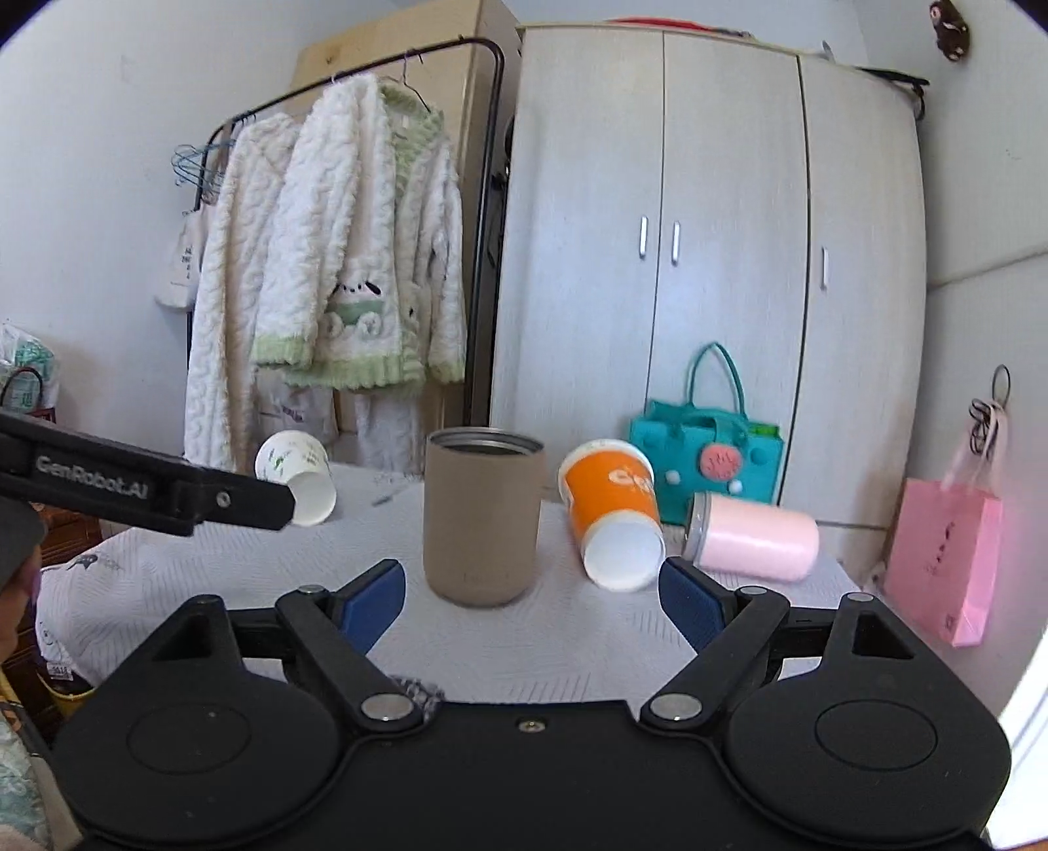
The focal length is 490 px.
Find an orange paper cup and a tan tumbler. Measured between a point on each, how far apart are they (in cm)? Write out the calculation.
Orange paper cup: at (606, 480), depth ≈ 38.3 cm
Tan tumbler: at (485, 476), depth ≈ 27.6 cm
Gap in the image plane ≈ 8.6 cm
Depth gap = 38.3 - 27.6 = 10.7 cm
Straight-line distance = √(gap in the image plane² + depth gap²) = √(8.6² + 10.7²) = 13.7 cm
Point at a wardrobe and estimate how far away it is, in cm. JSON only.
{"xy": [700, 190], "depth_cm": 93.4}
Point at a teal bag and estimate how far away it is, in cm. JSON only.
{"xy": [714, 450], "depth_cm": 83.5}
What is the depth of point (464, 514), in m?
0.28
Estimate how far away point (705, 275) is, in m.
0.98
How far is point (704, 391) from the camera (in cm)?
101.9
